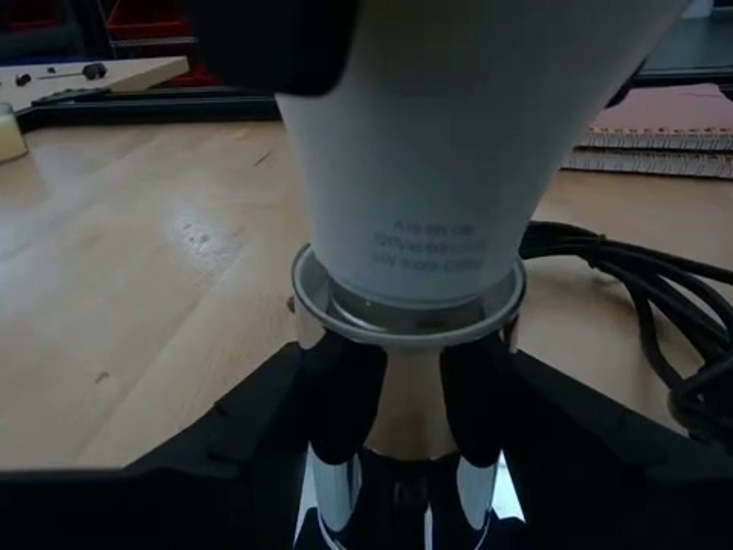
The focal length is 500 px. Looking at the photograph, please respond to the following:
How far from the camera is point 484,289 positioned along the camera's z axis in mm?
77

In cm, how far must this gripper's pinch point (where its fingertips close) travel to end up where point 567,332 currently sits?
10.4

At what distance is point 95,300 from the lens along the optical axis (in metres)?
0.22

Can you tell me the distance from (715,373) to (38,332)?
0.806 ft

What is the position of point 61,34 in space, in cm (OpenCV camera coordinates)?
(-167.7, -132.3, 267.2)

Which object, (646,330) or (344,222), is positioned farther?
(646,330)

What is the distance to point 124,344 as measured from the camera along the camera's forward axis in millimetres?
192

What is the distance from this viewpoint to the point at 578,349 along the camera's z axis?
0.588 feet

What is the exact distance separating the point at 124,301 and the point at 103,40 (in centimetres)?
316.1

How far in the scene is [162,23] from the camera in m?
2.61

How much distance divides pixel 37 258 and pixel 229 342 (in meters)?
0.14

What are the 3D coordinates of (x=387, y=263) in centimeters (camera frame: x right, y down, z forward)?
(0.3, -0.2, 7.1)

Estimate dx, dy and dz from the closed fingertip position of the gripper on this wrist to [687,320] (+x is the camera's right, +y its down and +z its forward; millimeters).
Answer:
(107, -4, 68)

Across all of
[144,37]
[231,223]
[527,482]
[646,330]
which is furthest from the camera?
[144,37]

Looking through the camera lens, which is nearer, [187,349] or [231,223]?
[187,349]

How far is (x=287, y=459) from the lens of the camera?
78 mm

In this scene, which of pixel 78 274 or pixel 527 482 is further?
pixel 78 274

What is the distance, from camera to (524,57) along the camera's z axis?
0.153 ft

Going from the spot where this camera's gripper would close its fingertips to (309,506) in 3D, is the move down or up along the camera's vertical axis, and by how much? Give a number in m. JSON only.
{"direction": "down", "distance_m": 0.033}

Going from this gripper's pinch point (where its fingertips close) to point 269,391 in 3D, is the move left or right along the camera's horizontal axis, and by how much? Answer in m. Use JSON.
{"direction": "left", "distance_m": 0.024}

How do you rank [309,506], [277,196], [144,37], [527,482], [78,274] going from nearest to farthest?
[527,482], [309,506], [78,274], [277,196], [144,37]

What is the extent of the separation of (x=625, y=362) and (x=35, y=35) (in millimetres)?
3266

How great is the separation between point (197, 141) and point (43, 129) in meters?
0.20

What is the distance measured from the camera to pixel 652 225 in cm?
25.5

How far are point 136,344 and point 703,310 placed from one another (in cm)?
21.2

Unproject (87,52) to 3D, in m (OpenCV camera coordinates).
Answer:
(-1.596, -1.272, 2.786)

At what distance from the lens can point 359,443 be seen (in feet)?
0.29
